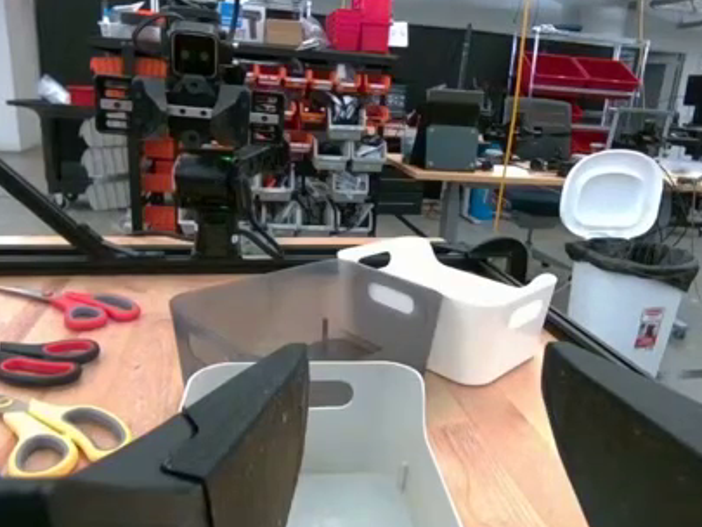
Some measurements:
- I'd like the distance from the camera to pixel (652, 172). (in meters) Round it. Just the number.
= 2.2
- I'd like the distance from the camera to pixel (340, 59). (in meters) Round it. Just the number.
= 2.3
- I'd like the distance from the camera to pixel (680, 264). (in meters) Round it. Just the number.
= 2.0
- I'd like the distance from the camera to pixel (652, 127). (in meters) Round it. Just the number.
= 3.2
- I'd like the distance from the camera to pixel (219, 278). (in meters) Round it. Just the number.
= 0.7
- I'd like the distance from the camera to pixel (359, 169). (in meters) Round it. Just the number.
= 2.3
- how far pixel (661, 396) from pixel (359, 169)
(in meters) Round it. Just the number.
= 2.3
